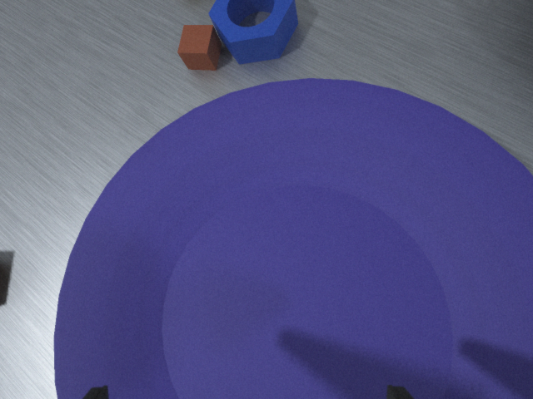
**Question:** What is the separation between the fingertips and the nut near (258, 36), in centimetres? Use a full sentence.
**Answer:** Distance from the claw tips to the nut near (258, 36) is estimated at 16.0 cm.

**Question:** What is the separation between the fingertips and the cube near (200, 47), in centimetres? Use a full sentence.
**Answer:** Distance from the claw tips to the cube near (200, 47) is estimated at 16.6 cm.

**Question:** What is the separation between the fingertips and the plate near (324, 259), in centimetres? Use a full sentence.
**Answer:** Distance from the claw tips to the plate near (324, 259) is estimated at 8.3 cm.

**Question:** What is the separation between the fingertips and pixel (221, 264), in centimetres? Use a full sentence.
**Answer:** Distance from the claw tips to pixel (221, 264) is estimated at 8.4 cm.

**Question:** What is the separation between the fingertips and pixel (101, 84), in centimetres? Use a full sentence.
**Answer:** Distance from the claw tips to pixel (101, 84) is estimated at 19.6 cm.

